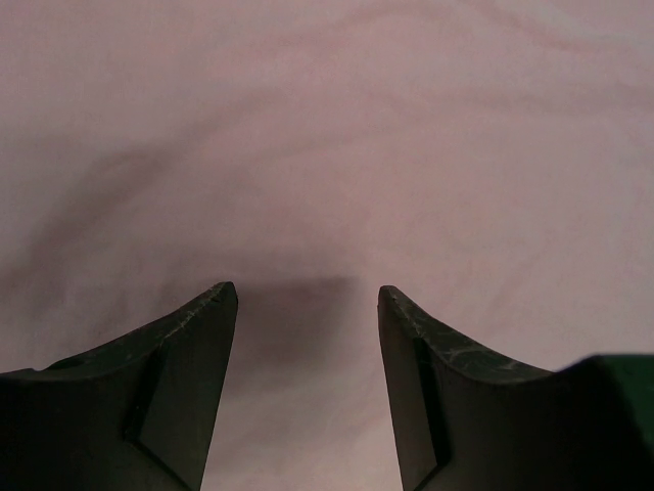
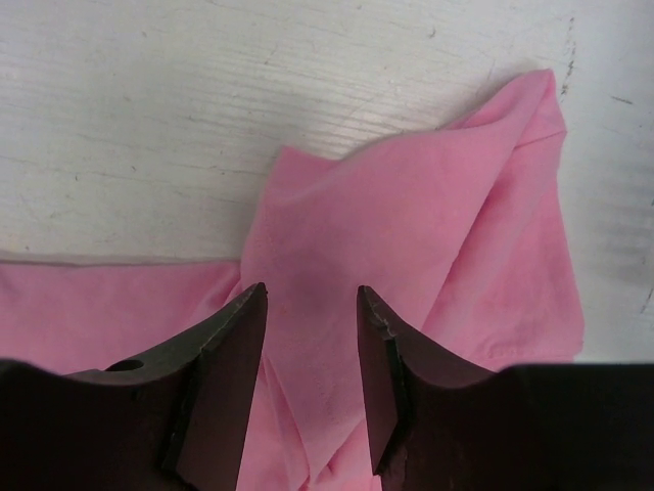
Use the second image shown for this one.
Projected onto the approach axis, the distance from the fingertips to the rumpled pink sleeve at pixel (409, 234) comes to thirty-six millimetres.
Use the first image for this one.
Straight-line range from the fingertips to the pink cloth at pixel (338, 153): fifty-nine millimetres.
